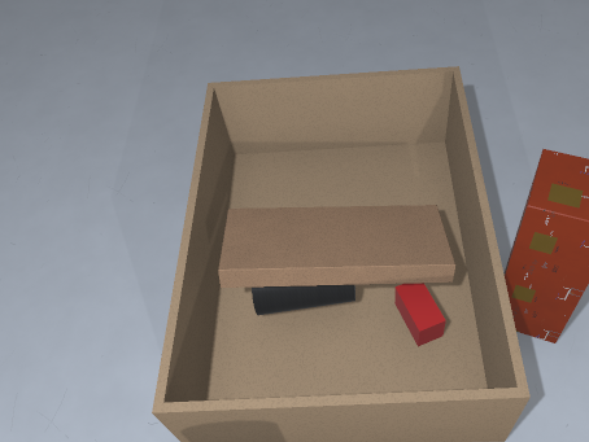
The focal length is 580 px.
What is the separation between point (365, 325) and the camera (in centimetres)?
62.1

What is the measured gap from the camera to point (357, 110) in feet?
2.389

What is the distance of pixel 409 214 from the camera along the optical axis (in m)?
0.625

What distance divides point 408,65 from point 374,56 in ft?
0.184

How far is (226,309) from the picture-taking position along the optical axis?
0.657 metres

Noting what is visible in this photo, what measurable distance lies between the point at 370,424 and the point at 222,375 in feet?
0.599

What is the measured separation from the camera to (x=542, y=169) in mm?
464

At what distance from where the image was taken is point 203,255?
2.023 feet

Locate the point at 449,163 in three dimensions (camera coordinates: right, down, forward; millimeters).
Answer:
(199, -73, 736)

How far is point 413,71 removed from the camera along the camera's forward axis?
0.681 m

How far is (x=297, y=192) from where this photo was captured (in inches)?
29.36

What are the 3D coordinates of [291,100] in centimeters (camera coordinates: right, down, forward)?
(-0.3, -14.8, 71.9)

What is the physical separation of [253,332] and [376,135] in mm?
306

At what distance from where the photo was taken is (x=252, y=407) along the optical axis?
46.4cm

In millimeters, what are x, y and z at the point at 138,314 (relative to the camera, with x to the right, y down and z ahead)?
(-176, 106, 672)
